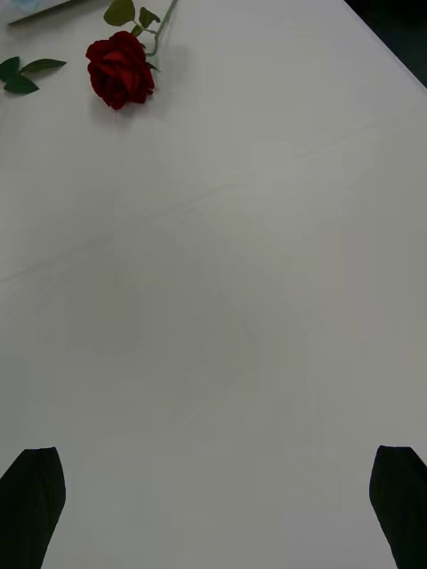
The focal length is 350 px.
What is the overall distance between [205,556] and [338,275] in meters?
0.30

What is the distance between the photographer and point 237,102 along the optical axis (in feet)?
1.59

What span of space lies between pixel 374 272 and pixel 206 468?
0.870 feet

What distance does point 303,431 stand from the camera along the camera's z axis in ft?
1.09

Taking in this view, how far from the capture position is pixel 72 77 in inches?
21.52

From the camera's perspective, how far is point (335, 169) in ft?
1.41

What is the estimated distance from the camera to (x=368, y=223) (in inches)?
15.65

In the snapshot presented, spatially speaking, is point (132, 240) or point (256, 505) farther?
point (132, 240)

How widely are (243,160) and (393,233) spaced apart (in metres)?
0.20

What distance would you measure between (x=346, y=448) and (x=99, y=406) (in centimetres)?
24.7

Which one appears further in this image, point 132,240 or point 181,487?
point 132,240

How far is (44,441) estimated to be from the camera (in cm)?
35.8

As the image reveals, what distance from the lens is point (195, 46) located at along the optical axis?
0.54 m

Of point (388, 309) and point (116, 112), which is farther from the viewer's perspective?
point (116, 112)

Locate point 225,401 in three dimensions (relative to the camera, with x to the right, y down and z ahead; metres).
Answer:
(0.016, 0.116, 0.350)

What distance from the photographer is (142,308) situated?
396 mm

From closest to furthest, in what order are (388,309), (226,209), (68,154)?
(388,309) < (226,209) < (68,154)

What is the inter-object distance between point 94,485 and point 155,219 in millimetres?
298

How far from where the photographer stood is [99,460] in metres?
0.34

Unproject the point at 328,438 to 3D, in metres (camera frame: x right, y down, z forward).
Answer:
(0.112, 0.144, 0.327)

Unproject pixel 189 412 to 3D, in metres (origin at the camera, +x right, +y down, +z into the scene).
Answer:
(-0.020, 0.128, 0.350)

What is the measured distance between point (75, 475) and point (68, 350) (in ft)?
0.41

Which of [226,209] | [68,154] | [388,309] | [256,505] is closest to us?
[256,505]
